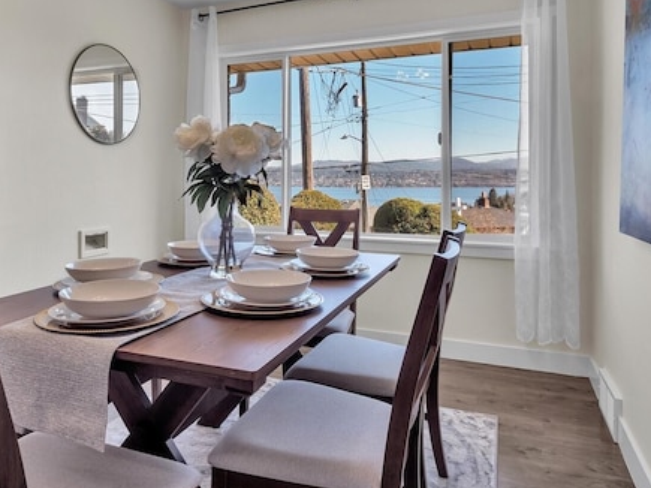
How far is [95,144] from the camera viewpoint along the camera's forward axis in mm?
3075

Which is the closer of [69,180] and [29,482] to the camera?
[29,482]

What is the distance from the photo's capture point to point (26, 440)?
117 cm

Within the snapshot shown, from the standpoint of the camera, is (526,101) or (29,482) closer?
(29,482)

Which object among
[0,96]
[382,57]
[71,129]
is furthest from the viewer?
[382,57]

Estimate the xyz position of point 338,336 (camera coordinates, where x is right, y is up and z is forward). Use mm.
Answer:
(45, -346, 2032)

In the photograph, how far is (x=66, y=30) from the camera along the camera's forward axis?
9.17 feet

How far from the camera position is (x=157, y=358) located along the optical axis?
3.25 ft

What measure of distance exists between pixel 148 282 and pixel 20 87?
6.07 feet

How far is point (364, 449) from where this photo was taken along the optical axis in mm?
1241

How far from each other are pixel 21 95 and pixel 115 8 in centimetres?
99

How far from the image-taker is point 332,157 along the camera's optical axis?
12.2ft

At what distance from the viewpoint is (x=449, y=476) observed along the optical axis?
2086 mm

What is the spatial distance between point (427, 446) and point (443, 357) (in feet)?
4.02

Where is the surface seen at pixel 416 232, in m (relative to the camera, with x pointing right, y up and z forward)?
(0.60, 0.08, 3.56)

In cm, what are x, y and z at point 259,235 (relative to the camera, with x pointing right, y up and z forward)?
(-49, 6, 385)

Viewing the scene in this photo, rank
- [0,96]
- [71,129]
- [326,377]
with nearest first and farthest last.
[326,377] → [0,96] → [71,129]

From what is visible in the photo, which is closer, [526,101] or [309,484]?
[309,484]

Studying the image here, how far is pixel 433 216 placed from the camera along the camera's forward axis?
11.6 ft

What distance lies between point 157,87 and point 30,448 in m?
2.99

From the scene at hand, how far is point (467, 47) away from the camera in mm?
3337

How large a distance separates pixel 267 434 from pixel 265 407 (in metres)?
0.13

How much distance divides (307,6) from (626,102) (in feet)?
7.15
